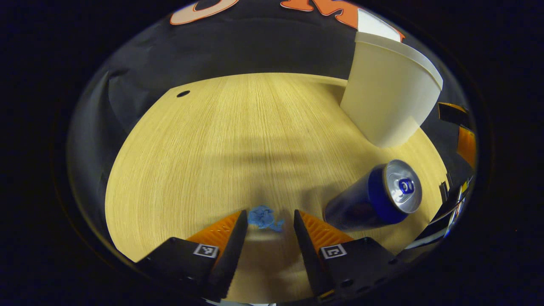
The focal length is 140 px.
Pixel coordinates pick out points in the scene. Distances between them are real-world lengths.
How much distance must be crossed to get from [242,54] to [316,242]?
0.569m

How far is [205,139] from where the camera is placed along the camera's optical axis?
217mm

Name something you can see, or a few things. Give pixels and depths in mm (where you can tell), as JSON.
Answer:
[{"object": "blue crumpled paper", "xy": [264, 218]}, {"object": "worktop", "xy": [221, 140], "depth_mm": 216}, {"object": "pop can", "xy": [374, 195]}, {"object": "bin", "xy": [389, 91]}]

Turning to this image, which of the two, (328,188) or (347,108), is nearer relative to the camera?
(328,188)

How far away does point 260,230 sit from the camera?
133 millimetres

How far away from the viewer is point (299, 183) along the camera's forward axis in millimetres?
172

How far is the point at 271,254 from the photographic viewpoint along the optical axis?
0.114 metres

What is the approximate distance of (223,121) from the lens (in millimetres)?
247

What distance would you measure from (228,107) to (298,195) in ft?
0.825

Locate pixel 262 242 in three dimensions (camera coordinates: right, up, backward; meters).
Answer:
(-0.011, -0.112, -0.124)

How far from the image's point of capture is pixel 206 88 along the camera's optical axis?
0.356 m

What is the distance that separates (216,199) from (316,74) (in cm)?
60.5

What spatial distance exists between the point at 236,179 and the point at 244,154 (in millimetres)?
46

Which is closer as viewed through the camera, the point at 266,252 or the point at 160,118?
the point at 266,252

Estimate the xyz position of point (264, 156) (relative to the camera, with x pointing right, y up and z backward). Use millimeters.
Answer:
(-11, -2, -197)

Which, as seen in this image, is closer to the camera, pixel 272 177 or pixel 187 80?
pixel 272 177

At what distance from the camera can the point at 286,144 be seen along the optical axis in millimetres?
212

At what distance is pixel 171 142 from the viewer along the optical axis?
213 millimetres
